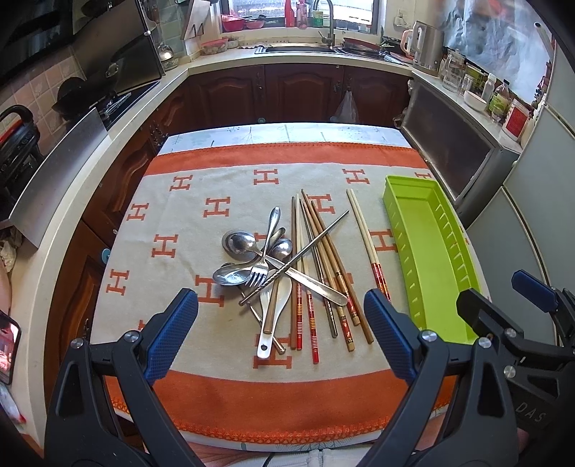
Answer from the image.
Q: What's the range from the camera to the spot at pixel [352, 181]?
(1) 0.835 m
(2) 0.192 m
(3) 0.401 m
(4) 0.092 m
A: 3
Q: What's the distance between the spot at pixel [387, 164] and the spot at pixel [352, 181]?
(1) 0.243 m
(2) 0.117 m
A: 2
Q: Quick check: how far is the spot at pixel [295, 277] from the spot at pixel [276, 105]?
(1) 3.210 m
(2) 1.726 m
(3) 0.928 m
(4) 0.499 m
A: 3
Q: Tell me the distance from the viewpoint to the spot at pixel [276, 105].
(1) 1.640 m
(2) 0.556 m
(3) 0.955 m
(4) 0.324 m
A: 3
